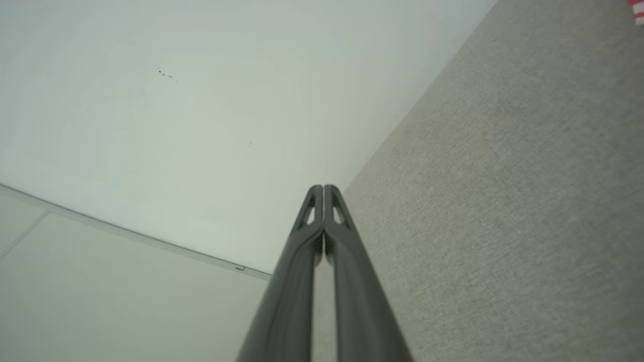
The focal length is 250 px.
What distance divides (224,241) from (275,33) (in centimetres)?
80.1

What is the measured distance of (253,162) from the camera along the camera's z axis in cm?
75.1

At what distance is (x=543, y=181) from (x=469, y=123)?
0.108 meters

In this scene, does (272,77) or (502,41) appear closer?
(502,41)

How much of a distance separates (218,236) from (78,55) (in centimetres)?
70.5

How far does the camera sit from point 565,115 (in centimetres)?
16.9

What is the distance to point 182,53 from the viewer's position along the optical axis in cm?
58.4

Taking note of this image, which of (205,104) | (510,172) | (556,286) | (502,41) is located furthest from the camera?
(205,104)

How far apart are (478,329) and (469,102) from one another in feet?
0.739

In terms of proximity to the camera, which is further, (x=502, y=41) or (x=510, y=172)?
(x=502, y=41)

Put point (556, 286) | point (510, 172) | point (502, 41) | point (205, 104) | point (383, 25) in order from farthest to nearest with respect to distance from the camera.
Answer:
point (205, 104), point (383, 25), point (502, 41), point (510, 172), point (556, 286)

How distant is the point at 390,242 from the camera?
0.974ft

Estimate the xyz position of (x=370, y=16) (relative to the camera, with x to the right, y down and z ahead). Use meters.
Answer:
(0.106, -0.332, 0.508)

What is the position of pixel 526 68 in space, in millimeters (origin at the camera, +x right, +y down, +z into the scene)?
(190, -98, 218)

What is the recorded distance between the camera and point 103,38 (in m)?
0.549

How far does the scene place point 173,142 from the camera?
74.2 cm

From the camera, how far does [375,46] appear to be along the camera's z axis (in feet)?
1.764

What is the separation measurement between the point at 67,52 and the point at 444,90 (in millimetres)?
837

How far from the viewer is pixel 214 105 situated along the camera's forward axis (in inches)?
25.84

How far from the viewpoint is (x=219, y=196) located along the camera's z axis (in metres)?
0.851

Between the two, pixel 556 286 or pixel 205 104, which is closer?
pixel 556 286

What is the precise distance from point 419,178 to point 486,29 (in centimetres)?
21.2

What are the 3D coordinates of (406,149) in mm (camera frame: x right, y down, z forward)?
(128, -38, 359)
